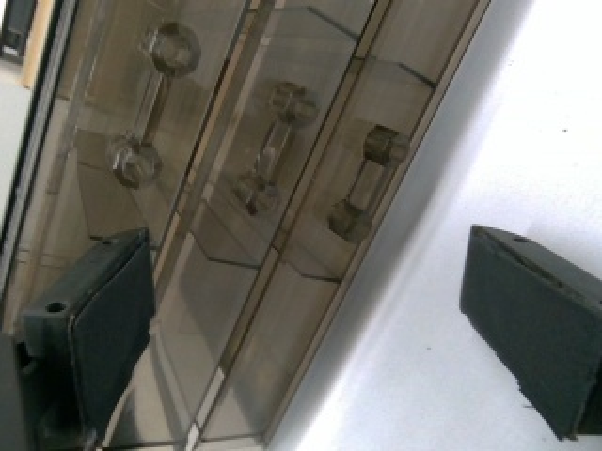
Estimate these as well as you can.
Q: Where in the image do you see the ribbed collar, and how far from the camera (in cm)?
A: I can't tell, because I don't see any ribbed collar.
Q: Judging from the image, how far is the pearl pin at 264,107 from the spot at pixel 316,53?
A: I can't see the pearl pin here.
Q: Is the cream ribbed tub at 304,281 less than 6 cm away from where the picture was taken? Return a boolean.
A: This image doesn't seem to have a cream ribbed tub in it.
Q: Compute the depth of the smoked plastic drawer box at 241,188 in camera coordinates.
A: 11.2 cm
Q: What distance is the spot at pixel 142,218 from the camera at?
A: 9.4 cm
